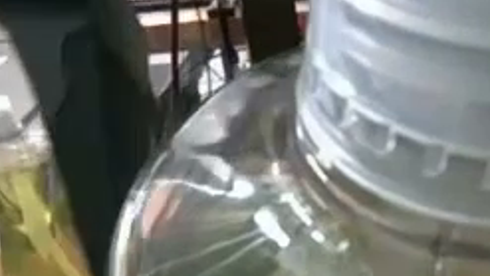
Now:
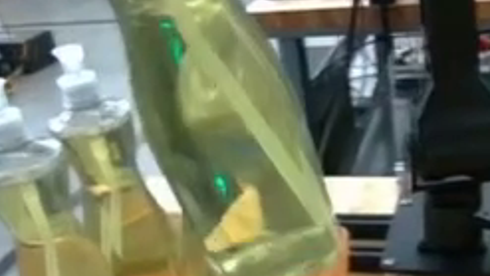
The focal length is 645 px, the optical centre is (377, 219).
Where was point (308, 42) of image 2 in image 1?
[150, 60]
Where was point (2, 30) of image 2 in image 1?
out of view
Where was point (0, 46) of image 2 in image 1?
out of view
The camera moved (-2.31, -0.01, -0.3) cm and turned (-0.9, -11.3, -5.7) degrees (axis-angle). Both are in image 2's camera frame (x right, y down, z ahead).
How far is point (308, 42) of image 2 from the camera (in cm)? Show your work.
Same point in image 1: (150, 60)
Lens distortion: small
Without the rotation = (150, 60) rotated by (0.9, 11.3, 5.7) degrees = (301, 42)
Disparity in x = 301 − 308 = -7 px, too small to triangulate
Depth ≈ 177.0 cm
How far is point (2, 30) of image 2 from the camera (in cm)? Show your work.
Same point in image 1: out of view, so can't triangulate
Depth ≈ 421.6 cm
